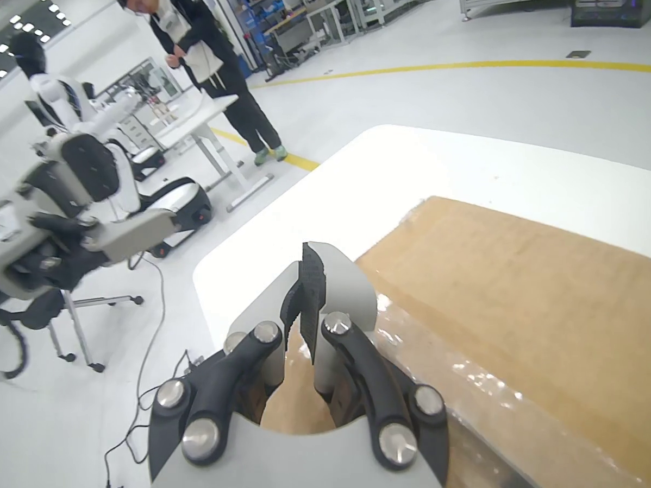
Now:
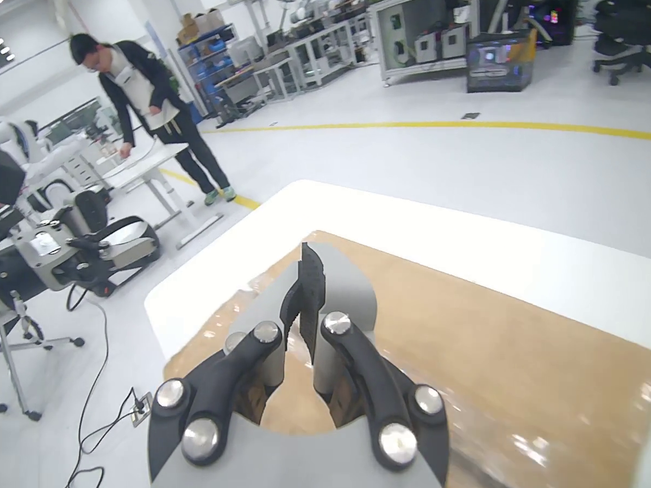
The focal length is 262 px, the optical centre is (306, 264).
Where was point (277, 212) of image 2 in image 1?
[348, 168]
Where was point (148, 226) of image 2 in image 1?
[199, 188]
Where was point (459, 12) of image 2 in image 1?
out of view
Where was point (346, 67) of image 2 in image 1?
[414, 1]
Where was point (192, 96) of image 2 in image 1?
[241, 48]
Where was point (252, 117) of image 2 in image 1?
[305, 66]
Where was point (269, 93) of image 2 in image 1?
[323, 38]
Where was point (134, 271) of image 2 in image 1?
[187, 233]
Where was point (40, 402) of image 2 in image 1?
[104, 355]
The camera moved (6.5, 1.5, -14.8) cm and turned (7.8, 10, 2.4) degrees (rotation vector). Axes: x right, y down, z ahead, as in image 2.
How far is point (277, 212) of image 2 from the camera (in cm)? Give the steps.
In image 1: (348, 168)
Lens distortion: small
Without the rotation = (348, 168) rotated by (-7.8, -10, -2.4) degrees = (298, 207)
Shift in x = 298 - 277 = 21 px
Pixels from centre = 298 - 306 = -8 px
Depth = (focal length * move right - pixels from centre * move ahead) / shift = (262 * 6.5 - (-8) * (-14.8)) / 21 = (1703 - 118.4) / 21 = 1584.6 / 21 = 75.5 cm
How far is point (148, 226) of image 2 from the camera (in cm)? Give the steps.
In image 1: (199, 188)
Lens distortion: small
Without the rotation = (199, 188) rotated by (-7.8, -10, -2.4) degrees = (143, 226)
Shift in x = 143 - 148 = -5 px, too small to triangulate
Depth by eye ~ 202.1 cm
